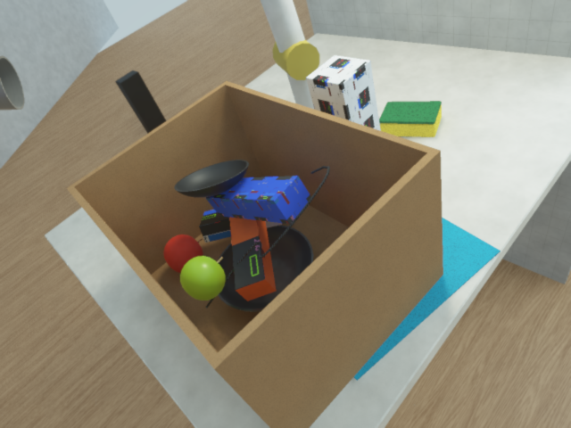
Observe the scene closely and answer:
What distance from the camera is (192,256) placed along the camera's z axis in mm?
660

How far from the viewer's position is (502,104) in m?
0.779

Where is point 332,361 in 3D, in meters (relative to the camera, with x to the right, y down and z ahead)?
(0.051, 0.162, 0.443)

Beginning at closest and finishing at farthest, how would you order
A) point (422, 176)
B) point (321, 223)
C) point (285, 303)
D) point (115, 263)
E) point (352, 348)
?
point (285, 303), point (422, 176), point (352, 348), point (321, 223), point (115, 263)

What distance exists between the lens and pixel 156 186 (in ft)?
2.159

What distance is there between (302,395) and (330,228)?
0.305 meters

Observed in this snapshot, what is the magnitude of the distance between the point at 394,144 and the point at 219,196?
26.7 cm

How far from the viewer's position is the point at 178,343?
609 millimetres

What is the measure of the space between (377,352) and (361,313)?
101 millimetres

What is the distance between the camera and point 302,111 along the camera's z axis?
1.778 ft

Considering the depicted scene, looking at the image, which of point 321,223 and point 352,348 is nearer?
point 352,348

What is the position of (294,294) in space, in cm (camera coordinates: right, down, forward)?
(0.8, 6.9, 34.5)

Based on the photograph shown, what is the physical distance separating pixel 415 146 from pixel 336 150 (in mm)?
134

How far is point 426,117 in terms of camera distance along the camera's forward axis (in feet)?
2.487

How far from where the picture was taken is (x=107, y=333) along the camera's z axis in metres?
1.625

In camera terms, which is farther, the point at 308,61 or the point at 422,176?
the point at 308,61

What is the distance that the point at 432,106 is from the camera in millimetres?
776

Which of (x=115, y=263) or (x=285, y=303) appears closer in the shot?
(x=285, y=303)

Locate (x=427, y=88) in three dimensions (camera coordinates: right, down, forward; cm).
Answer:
(31.3, -27.6, 88.7)

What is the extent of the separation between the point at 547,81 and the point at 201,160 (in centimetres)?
68.5

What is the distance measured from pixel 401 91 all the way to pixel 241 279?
61.0 cm

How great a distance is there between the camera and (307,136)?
1.889 feet

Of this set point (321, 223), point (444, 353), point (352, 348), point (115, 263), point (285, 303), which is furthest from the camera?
point (444, 353)
